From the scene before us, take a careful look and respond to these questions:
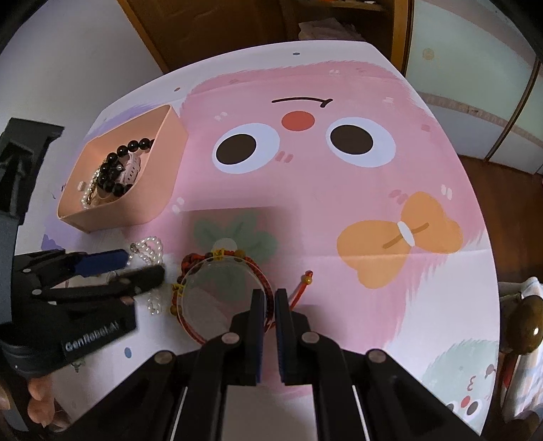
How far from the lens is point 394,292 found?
12.6cm

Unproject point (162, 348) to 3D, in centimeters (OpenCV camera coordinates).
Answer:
(-8.9, 10.2, 13.7)

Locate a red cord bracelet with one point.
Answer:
(187, 263)

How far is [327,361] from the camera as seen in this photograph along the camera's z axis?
6.1cm

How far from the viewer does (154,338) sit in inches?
5.59

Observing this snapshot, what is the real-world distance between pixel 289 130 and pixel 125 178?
0.188 m

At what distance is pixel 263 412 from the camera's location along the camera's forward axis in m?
0.106

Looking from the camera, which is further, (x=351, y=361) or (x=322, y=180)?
(x=322, y=180)

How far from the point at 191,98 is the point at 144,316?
0.978 ft

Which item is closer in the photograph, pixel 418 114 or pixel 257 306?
pixel 257 306

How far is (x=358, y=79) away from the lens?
0.767 ft

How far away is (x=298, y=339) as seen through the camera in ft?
0.251

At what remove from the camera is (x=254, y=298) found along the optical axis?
0.105 meters

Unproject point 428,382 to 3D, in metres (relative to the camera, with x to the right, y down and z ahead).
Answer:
(0.114, 0.111, 0.090)

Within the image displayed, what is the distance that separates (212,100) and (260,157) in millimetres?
145

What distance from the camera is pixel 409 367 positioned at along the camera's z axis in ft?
0.329

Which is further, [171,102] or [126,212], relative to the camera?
[171,102]

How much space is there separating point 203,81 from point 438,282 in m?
0.408
